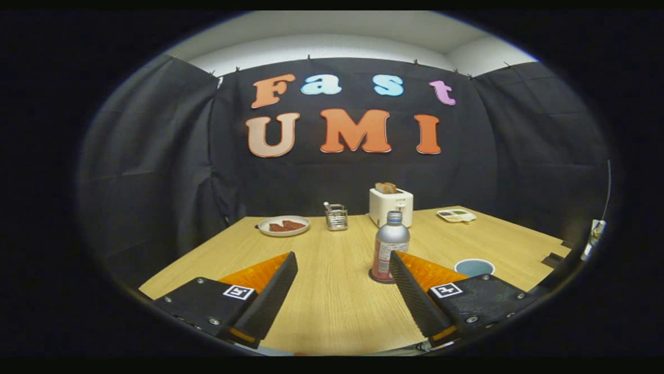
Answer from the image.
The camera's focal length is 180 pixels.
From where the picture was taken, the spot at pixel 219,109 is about 73.6 centimeters away.
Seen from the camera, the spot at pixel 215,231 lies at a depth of 79.6 centimeters.
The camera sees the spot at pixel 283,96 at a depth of 72.8 centimeters.
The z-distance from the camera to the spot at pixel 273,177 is 79.8 centimeters.
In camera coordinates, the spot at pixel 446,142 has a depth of 74.4 centimeters.
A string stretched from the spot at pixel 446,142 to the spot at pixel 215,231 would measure 125.7 centimeters.
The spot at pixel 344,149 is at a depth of 76.6 centimeters.
